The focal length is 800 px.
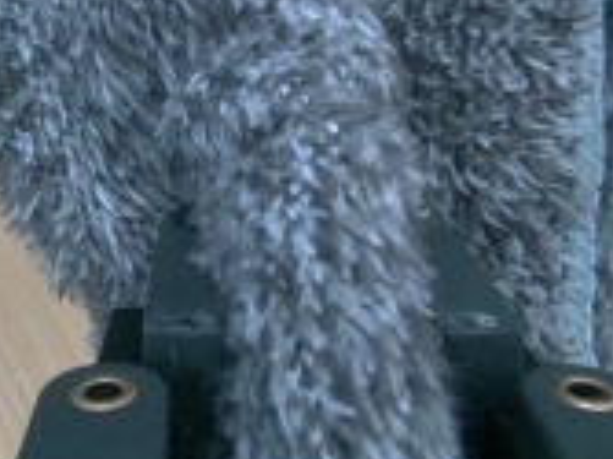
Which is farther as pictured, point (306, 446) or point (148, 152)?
point (148, 152)

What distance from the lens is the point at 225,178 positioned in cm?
9.1

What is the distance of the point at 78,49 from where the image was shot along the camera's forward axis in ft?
0.35

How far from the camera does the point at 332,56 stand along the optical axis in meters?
0.09

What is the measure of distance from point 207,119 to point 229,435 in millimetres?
39

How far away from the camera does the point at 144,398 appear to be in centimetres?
7.1

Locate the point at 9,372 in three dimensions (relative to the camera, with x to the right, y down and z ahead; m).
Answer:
(-0.086, 0.042, 0.224)

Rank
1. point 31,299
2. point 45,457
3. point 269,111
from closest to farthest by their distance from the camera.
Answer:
point 45,457, point 269,111, point 31,299

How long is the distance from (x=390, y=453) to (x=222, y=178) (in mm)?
38

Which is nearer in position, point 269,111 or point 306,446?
point 306,446

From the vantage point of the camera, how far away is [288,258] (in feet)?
0.27

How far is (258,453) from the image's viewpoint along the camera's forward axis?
72mm

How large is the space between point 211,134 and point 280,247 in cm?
2.1

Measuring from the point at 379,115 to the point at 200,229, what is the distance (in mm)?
25

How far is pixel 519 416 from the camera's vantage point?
0.07 m

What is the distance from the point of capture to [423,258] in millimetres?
87

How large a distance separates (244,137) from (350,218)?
17 mm

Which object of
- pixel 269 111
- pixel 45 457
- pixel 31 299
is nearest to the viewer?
pixel 45 457

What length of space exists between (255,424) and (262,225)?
0.83 inches

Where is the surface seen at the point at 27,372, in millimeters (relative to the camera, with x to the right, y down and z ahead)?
(-81, 41, 224)

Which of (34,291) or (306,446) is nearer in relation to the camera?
(306,446)

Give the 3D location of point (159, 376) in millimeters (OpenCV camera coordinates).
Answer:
(-15, 15, 78)

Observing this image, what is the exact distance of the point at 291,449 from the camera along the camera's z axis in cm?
7.1
